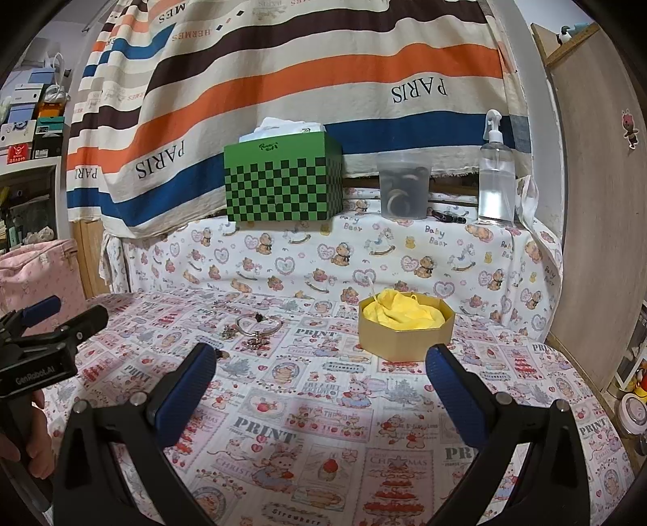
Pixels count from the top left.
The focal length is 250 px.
Can you measure pixel <448, 148> to pixel <426, 423>? In mm, please. Roughly is fine. Reply in plain English. Close to 404 mm.
In this picture, how far from the camera is pixel <320, 159>? In mm, please. Roughly is fine. Reply in plain English. About 321 mm.
Straight-line distance, pixel <428, 301> to pixel <299, 334>? In mm, please. Roughly is fine. Reply in plain English. approx 186 mm
If I'm looking through this camera, how far away is pixel <426, 423>? In mm, please. Roughly is fine. Reply in plain English. 168 mm or so.
What is the depth value of pixel <428, 301>? In mm, please. Roughly is fine. Reply in plain English. About 329 mm from the camera.
In this image, which is closer: pixel <376, 150> or pixel <299, 334>? Reply in plain English. Should be pixel <299, 334>.
